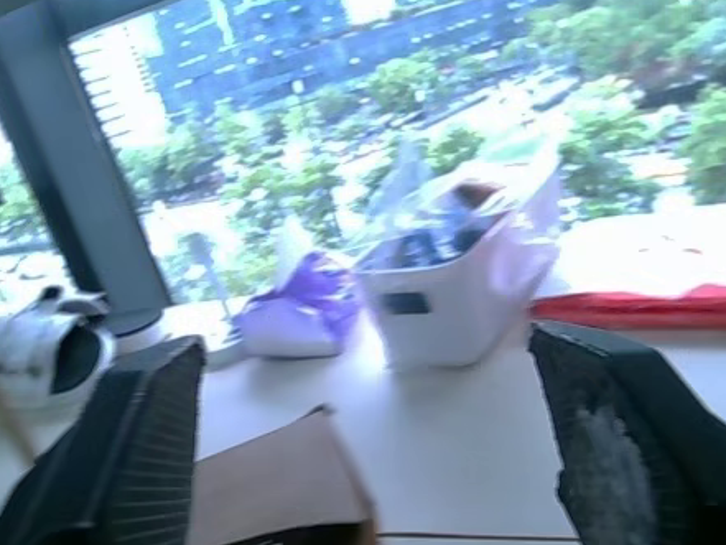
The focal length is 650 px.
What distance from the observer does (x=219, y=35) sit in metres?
0.821

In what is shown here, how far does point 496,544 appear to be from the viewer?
338 millimetres

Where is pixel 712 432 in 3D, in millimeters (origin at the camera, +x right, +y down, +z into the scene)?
(36, 17, 70)

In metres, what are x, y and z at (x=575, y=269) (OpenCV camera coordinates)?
(0.188, -0.002, 0.593)

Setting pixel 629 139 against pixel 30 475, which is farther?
pixel 629 139

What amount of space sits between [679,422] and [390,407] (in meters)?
0.437

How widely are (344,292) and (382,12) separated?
32.9cm

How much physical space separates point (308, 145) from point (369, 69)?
0.125 m

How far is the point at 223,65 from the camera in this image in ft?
2.742

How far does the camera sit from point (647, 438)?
0.069m

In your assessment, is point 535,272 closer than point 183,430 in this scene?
No

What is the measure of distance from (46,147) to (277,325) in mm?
500

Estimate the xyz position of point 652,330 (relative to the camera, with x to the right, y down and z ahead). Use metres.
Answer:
(0.217, 0.044, 0.503)

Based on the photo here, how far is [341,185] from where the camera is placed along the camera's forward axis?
0.851 m

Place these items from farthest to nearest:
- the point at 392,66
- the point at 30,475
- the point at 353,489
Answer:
the point at 392,66 → the point at 353,489 → the point at 30,475

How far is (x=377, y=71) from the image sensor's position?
0.784 meters

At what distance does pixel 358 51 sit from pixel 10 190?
0.531 metres

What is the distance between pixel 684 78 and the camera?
676mm

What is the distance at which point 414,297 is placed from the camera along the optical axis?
1.688 feet

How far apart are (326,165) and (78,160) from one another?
363 mm

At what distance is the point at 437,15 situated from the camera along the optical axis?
0.737 metres

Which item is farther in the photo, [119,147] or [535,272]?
[119,147]

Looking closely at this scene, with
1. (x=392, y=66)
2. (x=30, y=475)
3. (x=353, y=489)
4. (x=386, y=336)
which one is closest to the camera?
(x=30, y=475)
